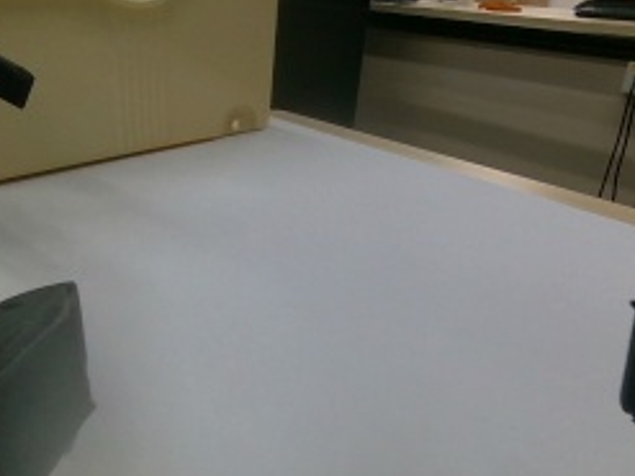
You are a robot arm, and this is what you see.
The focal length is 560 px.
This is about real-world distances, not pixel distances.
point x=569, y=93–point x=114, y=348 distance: 149.0 cm
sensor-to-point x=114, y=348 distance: 26.8 cm
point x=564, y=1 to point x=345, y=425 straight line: 207.5 cm
